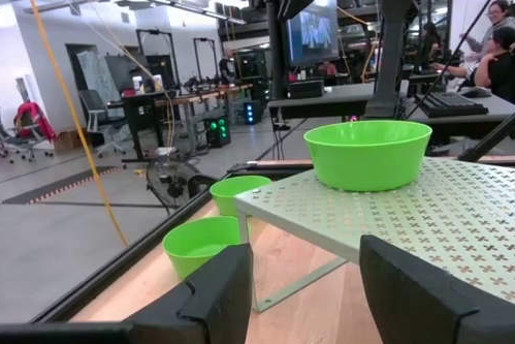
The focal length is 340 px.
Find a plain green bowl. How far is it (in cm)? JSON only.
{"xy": [366, 153], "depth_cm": 27.9}
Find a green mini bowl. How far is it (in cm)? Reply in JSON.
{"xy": [235, 185], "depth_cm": 66.6}
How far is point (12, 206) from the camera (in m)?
3.35
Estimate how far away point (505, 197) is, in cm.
25.4
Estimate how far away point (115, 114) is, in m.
4.76
